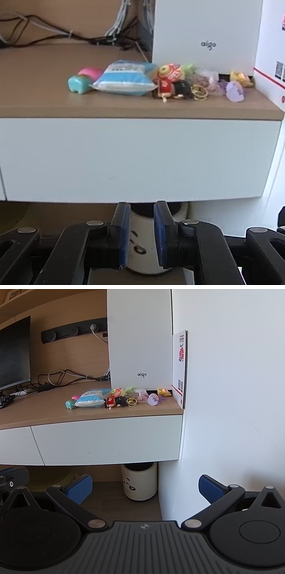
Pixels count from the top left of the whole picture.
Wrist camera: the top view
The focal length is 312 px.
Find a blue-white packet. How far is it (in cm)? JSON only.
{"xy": [123, 76], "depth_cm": 46.8}
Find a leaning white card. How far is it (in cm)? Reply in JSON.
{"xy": [282, 41], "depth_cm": 46.8}
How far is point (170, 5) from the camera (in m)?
0.52
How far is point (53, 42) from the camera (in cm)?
92.8
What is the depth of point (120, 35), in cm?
93.2
